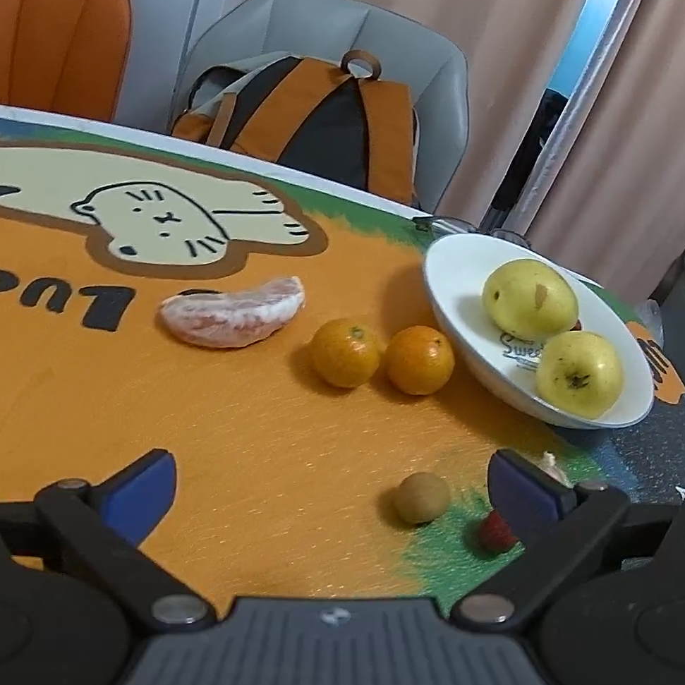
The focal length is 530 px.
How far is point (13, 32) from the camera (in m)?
0.74
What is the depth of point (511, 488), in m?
0.12
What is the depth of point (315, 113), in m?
0.70
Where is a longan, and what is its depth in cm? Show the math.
Pixel: (420, 497)
Edge pixels: (395, 514), (447, 482)
Span in pixels = √((447 − 395)² + (514 − 482)²) = 61 px
Physical span ≈ 2.9 cm
Distance = focal length × physical span / span in pixels = 530 × 2.9 / 61 = 25.2 cm
